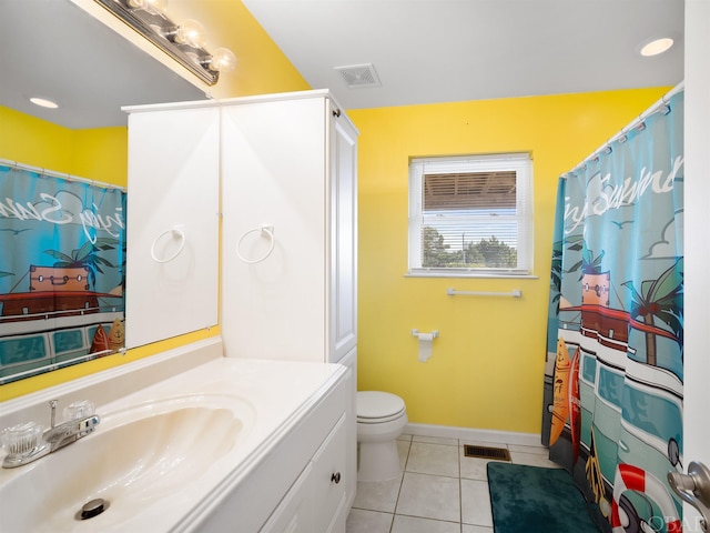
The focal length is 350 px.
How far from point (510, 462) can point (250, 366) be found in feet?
6.05

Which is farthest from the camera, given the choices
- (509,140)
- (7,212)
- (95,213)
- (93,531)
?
(509,140)

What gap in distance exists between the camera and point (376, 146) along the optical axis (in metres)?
2.61

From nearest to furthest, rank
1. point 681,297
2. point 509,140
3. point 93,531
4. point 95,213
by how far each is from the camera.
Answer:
point 93,531
point 95,213
point 681,297
point 509,140

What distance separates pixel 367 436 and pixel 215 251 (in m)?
1.30

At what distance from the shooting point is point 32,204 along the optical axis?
806mm

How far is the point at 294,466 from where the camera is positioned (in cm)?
91

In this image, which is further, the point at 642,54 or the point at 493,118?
the point at 493,118

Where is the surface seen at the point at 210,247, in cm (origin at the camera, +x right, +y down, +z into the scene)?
(-60, -8, 145)

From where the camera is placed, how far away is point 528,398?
242 cm

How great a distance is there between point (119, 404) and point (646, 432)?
70.0 inches

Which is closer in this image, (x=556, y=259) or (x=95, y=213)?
(x=95, y=213)

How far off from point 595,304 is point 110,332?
207 cm

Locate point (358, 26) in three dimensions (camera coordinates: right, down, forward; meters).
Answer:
(0.02, -1.19, 1.75)

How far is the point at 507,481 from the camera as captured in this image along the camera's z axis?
2.01m

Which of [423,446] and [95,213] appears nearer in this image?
[95,213]

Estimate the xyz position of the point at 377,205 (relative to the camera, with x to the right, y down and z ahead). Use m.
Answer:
(0.17, -0.45, 2.61)

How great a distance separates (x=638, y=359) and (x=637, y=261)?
0.38 metres

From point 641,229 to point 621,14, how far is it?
108 cm

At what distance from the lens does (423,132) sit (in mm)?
2545

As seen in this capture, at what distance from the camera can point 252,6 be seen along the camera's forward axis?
164cm

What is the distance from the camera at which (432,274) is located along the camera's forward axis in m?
2.53

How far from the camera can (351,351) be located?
1733 millimetres
